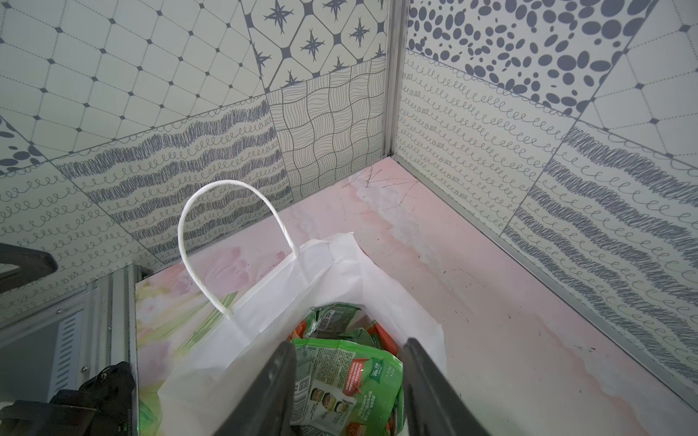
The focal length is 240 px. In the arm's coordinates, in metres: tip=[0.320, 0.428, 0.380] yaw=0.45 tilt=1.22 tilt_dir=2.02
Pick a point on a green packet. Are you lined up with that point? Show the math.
Green packet: at (351, 381)
Where the gripper would land if lowered straight down: (350, 427)
Error right in the picture ≈ 0.001 m
Error up in the picture ≈ 0.038 m
Picture right, in the arm's axes = (cos(yaw), sin(yaw)) = (cos(0.45), sin(0.45)) = (0.900, 0.435)
Picture up, in the arm's axes = (-sin(yaw), cos(yaw)) = (-0.435, 0.900)
Move = error right * picture right + error up * picture up = 0.001 * (0.900, 0.435) + 0.038 * (-0.435, 0.900) = (-0.016, 0.035) m
New position = tip + move = (0.320, 0.428) + (-0.016, 0.035) = (0.304, 0.463) m
Distance to move = sqrt((-0.016)^2 + 0.035^2) = 0.038 m
Lined up (within 0.02 m)? 0.038 >= 0.02, so no
